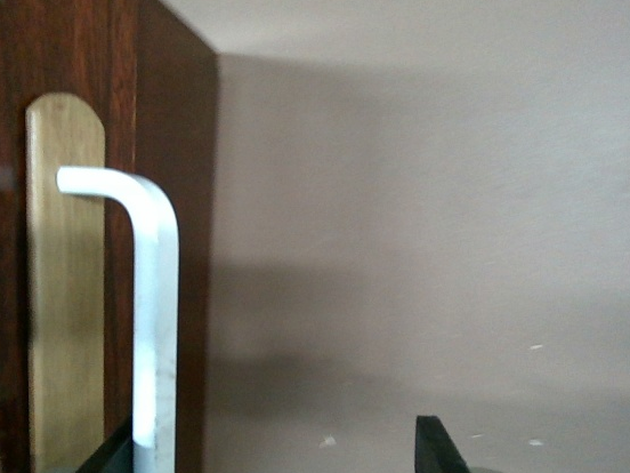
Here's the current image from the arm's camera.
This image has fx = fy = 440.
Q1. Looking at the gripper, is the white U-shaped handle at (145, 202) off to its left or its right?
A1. left

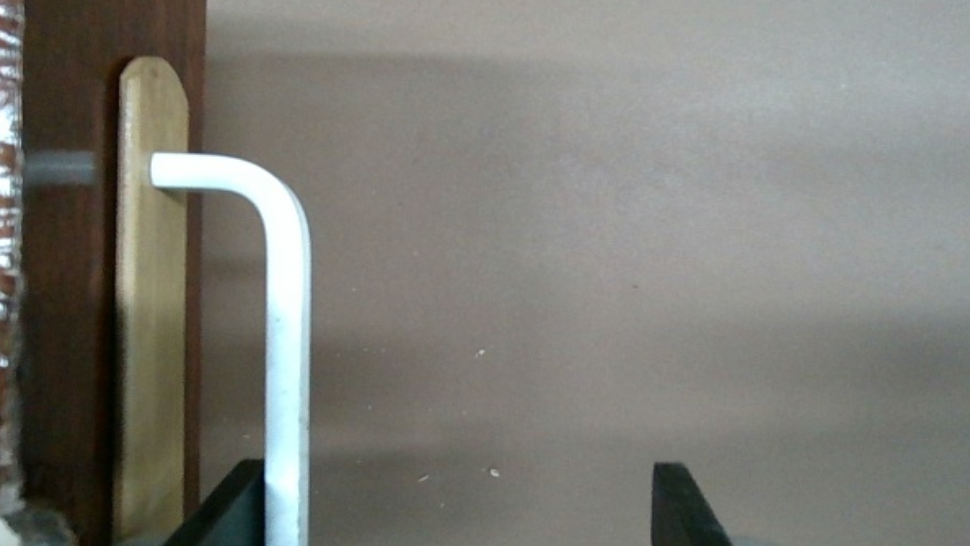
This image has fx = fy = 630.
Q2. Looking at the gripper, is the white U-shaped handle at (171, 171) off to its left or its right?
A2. left

